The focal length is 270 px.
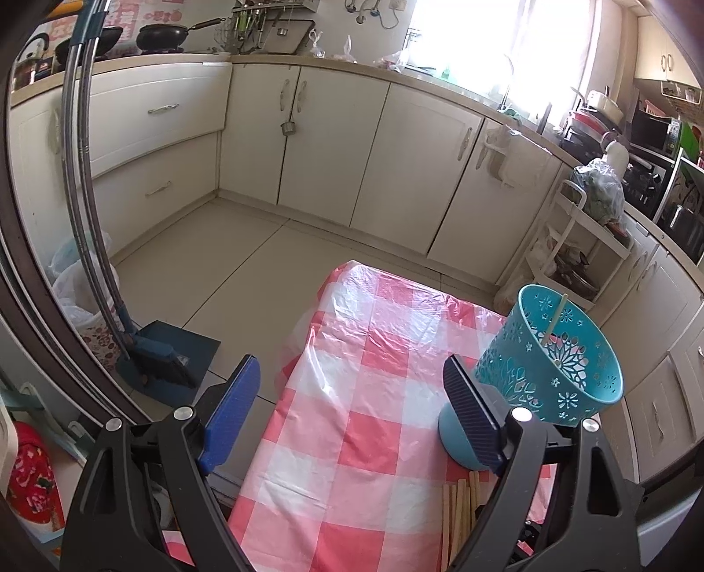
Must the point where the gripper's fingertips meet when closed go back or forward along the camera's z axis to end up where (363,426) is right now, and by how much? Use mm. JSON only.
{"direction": "forward", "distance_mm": 100}

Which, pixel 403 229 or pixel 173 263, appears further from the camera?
pixel 403 229

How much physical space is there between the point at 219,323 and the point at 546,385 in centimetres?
83.2

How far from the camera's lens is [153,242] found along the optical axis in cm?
93.3

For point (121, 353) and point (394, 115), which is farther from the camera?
point (394, 115)

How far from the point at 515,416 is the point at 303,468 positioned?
0.617ft

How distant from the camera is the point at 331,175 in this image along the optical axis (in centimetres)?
107.6

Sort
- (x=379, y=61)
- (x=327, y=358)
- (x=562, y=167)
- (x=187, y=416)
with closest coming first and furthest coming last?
(x=187, y=416), (x=327, y=358), (x=562, y=167), (x=379, y=61)

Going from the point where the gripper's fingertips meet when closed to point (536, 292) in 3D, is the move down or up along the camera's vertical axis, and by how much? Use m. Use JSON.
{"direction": "up", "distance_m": 0.029}

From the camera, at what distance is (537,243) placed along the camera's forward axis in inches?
34.51

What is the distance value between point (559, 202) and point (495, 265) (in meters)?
0.42

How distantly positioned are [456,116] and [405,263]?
68.5 centimetres

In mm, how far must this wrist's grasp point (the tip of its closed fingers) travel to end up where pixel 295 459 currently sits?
135

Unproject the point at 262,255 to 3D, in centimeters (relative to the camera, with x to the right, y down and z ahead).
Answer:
(-35.2, -12.1, 104.5)

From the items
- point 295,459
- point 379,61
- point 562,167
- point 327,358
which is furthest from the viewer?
point 379,61

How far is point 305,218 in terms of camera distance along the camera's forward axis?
1246 mm

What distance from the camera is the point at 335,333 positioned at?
0.30 metres

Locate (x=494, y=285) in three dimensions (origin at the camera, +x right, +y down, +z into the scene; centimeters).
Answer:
(68.5, -0.3, 116.0)

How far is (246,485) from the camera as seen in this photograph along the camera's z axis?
16.1 centimetres

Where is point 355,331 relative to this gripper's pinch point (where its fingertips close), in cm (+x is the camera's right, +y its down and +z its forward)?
(0.7, 1.8, 18.4)

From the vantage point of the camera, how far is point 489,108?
73.5cm

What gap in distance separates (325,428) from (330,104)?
107.0 cm

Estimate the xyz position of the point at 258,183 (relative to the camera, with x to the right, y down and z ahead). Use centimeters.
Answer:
(-43.7, -49.1, 118.1)

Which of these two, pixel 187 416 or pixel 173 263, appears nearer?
pixel 187 416

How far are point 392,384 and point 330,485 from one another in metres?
0.13

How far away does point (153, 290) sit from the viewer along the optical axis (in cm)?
77.1

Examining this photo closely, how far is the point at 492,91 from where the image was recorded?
1.08 metres
